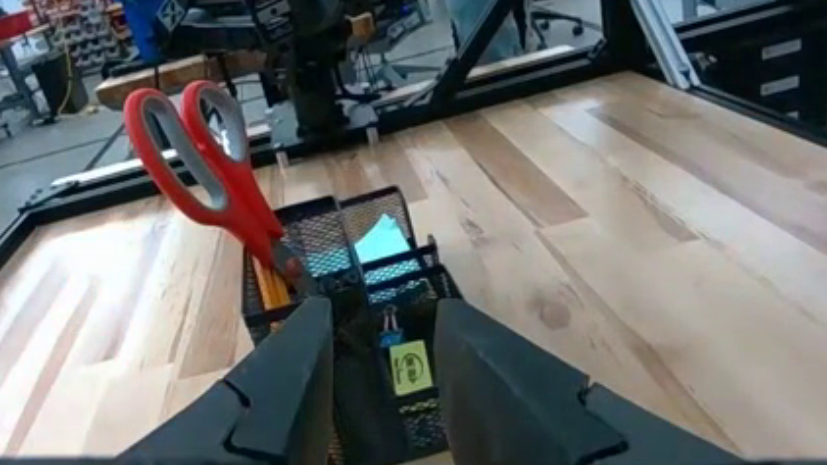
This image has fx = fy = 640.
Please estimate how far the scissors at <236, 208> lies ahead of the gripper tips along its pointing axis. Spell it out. nineteen centimetres
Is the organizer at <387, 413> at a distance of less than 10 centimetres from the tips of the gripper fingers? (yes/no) no
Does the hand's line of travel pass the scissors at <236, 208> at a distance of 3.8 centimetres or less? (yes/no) no
